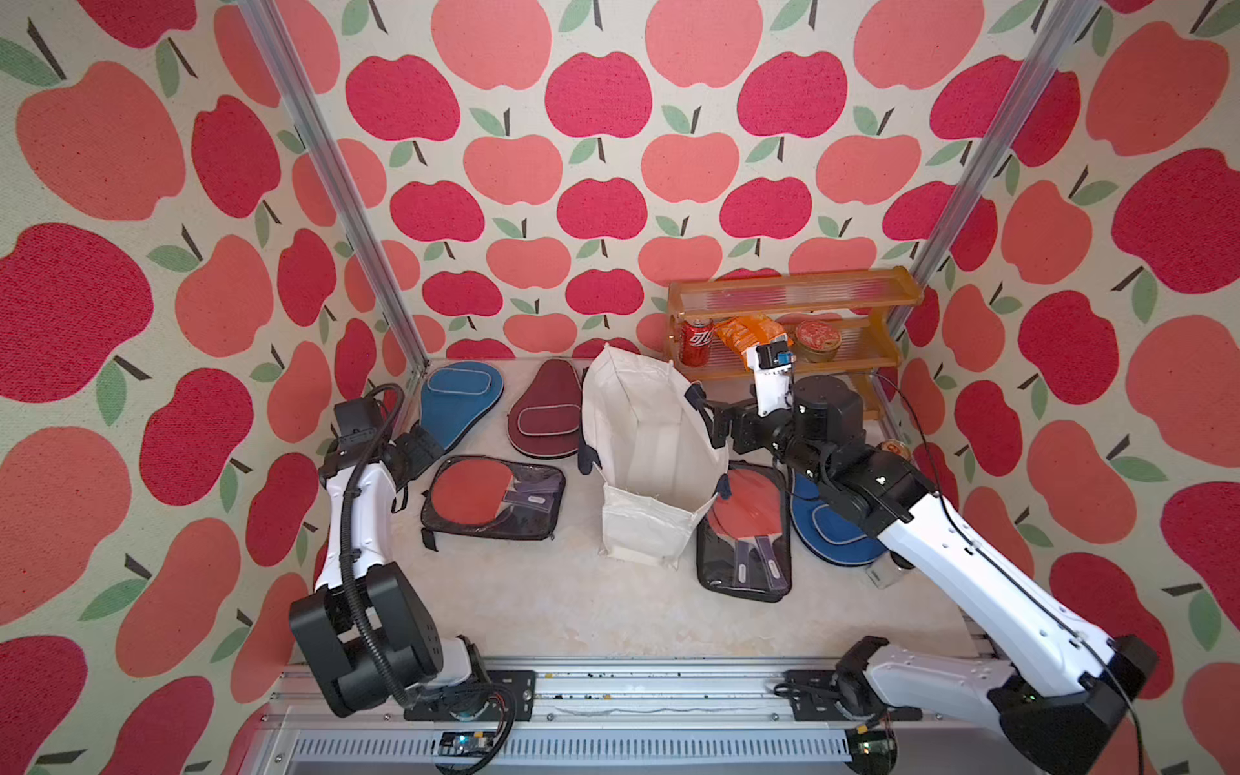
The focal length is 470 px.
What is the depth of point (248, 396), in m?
0.693
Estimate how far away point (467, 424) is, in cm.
106.5
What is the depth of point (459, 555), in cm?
92.1
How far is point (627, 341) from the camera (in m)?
1.220
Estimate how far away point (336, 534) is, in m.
0.480
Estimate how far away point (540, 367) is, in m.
1.174
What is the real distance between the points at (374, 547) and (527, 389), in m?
0.690
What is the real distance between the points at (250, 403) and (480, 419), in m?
0.453
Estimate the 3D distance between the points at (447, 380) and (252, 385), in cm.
46.3
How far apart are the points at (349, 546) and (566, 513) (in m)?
0.541
